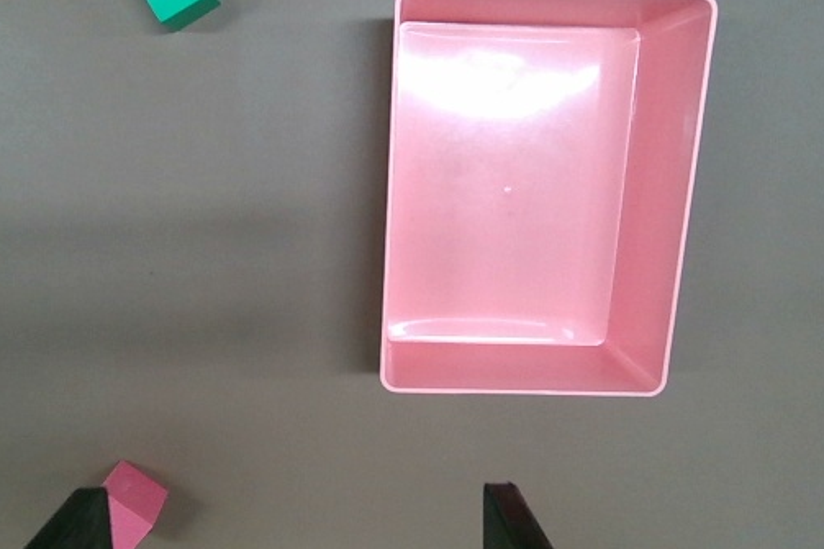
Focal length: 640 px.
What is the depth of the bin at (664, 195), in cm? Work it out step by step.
Actual size: about 25.3 cm
Edges: (388, 186), (690, 198)
Apparent size = sqrt((690 - 388)^2 + (198 - 186)^2) = 302 px
Distance from the camera = focal length * actual size / apparent size = 640 * 25.3 / 302 = 53.6 cm
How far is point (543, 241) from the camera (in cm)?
60.7
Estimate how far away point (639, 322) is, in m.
0.57
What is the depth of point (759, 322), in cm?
62.1
